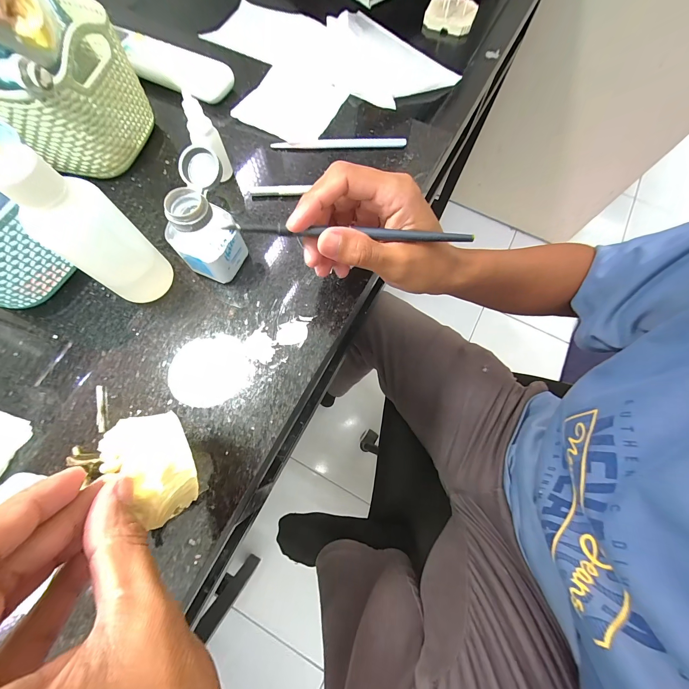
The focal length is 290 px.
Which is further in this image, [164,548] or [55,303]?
[55,303]

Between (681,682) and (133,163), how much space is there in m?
0.54

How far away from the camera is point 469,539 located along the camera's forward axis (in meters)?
0.36

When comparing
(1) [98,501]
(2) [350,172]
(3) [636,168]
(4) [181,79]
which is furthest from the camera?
(3) [636,168]

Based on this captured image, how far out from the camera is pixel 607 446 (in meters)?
0.23

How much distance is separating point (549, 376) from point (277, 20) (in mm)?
1184

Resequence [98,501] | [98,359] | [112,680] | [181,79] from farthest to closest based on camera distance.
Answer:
[181,79] > [98,359] > [98,501] > [112,680]

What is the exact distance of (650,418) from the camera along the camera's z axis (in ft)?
0.67

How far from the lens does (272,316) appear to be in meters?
0.25

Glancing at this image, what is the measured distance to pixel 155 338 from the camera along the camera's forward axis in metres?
0.24

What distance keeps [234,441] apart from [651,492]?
0.27 m

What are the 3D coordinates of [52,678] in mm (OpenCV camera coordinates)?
(-79, 90, 79)

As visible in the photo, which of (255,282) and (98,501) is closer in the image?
(98,501)

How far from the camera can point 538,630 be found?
0.26 m

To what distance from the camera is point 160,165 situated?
0.974 feet

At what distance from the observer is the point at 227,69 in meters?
0.32

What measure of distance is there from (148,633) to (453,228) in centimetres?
130.5

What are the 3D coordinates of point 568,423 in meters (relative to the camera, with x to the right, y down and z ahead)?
(0.218, 0.077, 0.285)

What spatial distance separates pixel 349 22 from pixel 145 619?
0.61m

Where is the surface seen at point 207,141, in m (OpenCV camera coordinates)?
(-0.119, -0.177, 0.256)

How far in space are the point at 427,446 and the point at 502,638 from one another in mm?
277

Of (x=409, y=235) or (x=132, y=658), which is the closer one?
(x=132, y=658)

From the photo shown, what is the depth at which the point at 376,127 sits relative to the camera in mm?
318
